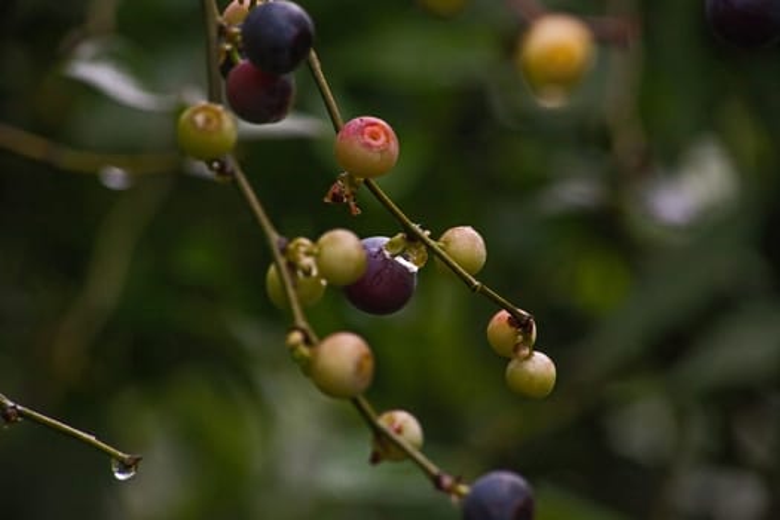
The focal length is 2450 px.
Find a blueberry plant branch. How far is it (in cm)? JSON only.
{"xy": [404, 219], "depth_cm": 27.1}
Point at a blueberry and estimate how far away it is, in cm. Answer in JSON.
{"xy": [382, 281], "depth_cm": 27.9}
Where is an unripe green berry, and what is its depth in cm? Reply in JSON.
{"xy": [342, 366], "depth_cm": 25.4}
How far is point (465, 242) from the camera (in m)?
0.28
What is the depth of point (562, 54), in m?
0.34
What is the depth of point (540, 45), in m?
0.34
